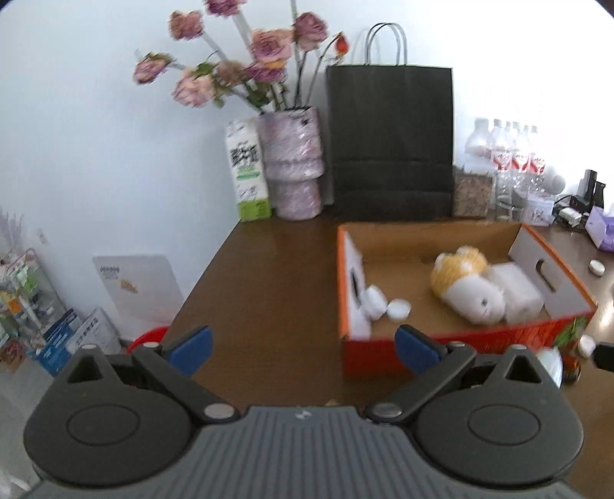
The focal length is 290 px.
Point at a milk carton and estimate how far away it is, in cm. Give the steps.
Position in the image: (248, 171)
Opposite edges: (231, 173), (261, 167)
Size in pixels = √((261 - 231)² + (173 - 167)²) = 31 px
Actual size ≈ 6.8 cm
Distance = focal length × actual size / size in pixels = 290 × 6.8 / 31 = 63.6 cm
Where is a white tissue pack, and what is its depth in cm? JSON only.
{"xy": [516, 290], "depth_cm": 29.6}
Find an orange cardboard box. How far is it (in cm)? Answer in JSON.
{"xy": [374, 356], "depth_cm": 25.2}
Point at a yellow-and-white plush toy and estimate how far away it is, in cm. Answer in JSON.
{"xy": [466, 282], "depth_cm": 31.6}
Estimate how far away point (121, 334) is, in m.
1.223
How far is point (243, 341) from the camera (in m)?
0.349
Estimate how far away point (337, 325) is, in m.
0.358
